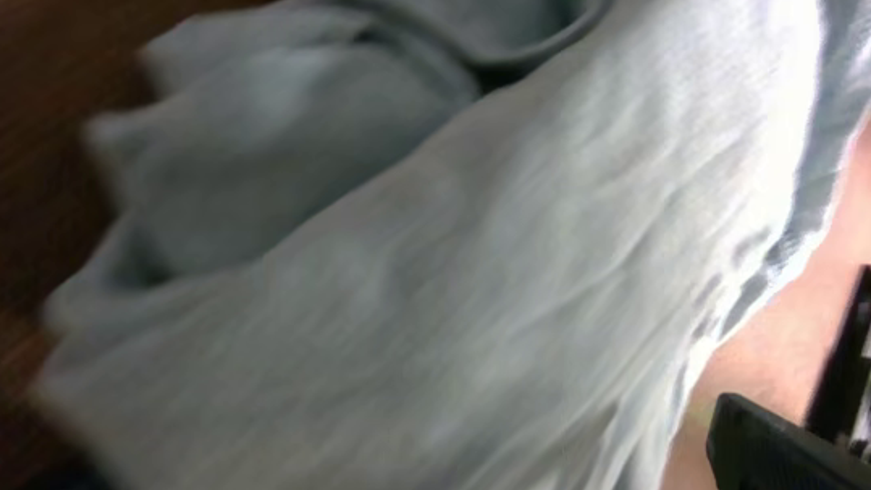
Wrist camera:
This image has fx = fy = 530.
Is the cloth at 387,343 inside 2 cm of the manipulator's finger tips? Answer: No
